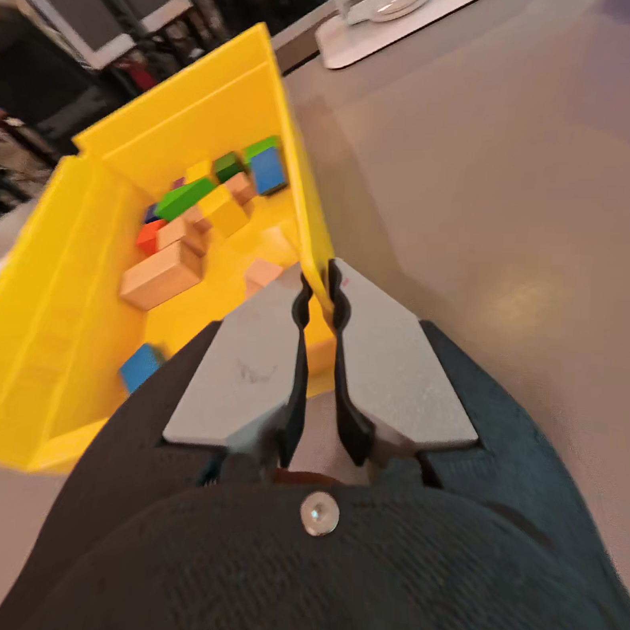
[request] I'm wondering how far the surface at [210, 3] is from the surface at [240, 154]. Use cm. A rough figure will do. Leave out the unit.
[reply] 357
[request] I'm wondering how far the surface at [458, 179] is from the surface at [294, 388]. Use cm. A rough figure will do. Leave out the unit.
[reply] 22
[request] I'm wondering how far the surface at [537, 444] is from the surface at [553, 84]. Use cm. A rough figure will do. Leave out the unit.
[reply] 30
